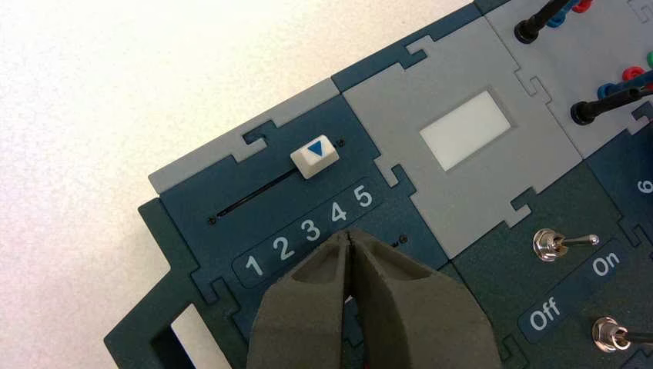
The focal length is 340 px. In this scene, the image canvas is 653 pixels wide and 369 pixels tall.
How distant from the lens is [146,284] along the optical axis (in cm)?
22.0

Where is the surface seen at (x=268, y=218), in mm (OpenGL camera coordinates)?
(-26, -14, -153)

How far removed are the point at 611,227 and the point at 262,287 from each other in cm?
18.6

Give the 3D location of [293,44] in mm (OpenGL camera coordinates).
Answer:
(-25, 113, -263)

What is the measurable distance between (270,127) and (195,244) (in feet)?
0.207

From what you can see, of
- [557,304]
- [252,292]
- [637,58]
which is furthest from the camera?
[637,58]

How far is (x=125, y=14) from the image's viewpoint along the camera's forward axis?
9.75 inches

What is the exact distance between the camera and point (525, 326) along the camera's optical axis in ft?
0.533

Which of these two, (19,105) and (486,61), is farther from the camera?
(19,105)

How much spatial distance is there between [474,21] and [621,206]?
0.429 ft

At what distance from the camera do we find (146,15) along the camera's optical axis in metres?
0.250

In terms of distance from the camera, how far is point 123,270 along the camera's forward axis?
22.0 cm

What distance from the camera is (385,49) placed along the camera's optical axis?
17.6cm

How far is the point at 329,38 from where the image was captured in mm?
268

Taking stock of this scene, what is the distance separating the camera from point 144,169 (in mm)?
232

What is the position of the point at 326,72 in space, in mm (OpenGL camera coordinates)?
(1, 91, -263)

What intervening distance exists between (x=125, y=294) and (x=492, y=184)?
234 millimetres

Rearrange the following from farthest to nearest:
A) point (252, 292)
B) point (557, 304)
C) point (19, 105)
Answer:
point (19, 105)
point (557, 304)
point (252, 292)

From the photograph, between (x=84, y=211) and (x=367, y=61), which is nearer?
(x=367, y=61)

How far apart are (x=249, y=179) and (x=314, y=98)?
0.168 ft

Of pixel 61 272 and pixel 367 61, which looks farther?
pixel 61 272

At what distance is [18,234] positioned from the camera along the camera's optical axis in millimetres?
215

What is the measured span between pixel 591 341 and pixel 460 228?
8.8 cm
